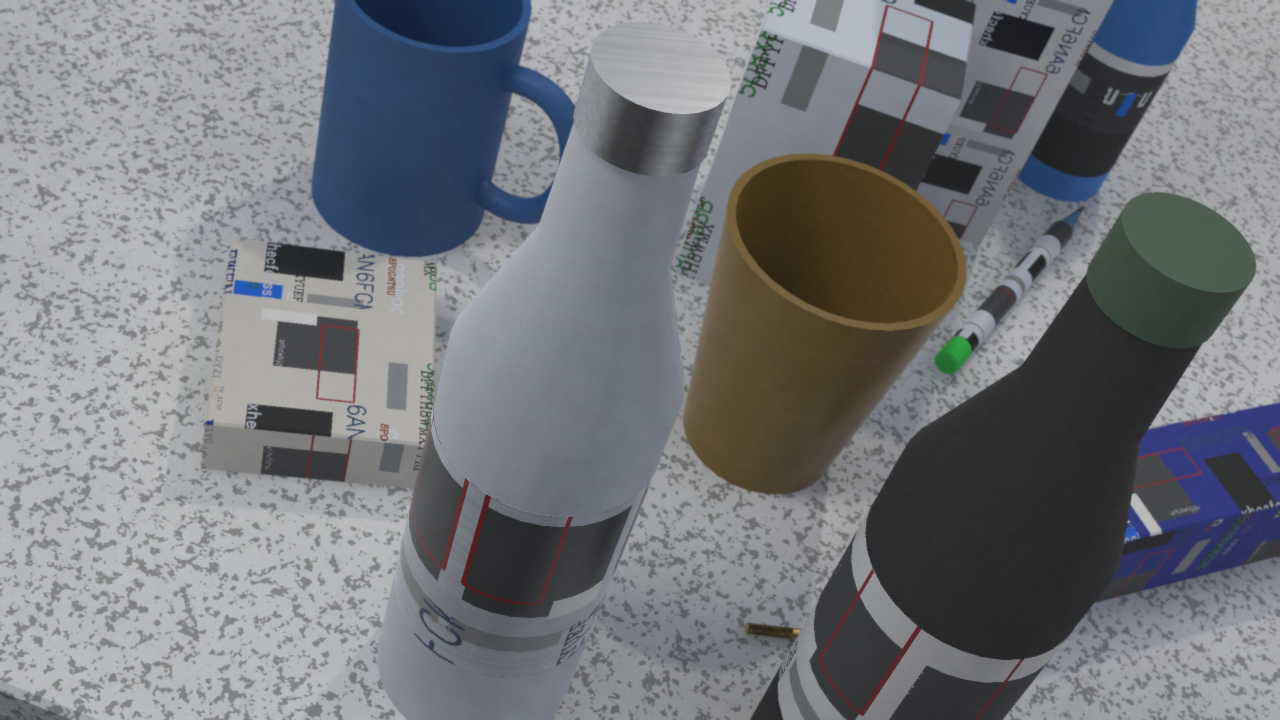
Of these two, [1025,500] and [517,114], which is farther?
[517,114]

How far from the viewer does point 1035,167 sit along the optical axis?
729 millimetres

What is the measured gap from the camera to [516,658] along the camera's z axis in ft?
1.458

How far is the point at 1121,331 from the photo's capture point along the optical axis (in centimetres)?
34.3

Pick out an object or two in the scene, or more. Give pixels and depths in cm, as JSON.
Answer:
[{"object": "bottle", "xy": [1016, 493], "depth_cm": 37.4}, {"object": "mug", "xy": [424, 121], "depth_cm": 56.2}]

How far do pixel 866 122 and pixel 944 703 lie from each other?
23.1 centimetres

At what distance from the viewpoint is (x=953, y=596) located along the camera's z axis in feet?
1.279

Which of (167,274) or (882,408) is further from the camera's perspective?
(882,408)

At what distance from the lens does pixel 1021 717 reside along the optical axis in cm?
53.5

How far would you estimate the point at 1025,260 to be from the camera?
2.245 ft

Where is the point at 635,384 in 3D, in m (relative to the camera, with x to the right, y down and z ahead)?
(-0.001, 0.006, 0.377)

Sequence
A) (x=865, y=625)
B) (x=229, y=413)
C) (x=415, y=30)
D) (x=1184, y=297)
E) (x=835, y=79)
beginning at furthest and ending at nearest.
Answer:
(x=415, y=30), (x=835, y=79), (x=229, y=413), (x=865, y=625), (x=1184, y=297)

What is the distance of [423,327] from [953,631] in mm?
232

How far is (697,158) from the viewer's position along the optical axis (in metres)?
0.341

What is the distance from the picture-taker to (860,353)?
0.506m

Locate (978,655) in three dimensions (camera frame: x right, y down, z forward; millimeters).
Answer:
(84, 73, 400)

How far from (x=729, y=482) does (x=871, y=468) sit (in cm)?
5.8

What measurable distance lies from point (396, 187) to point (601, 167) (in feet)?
0.845
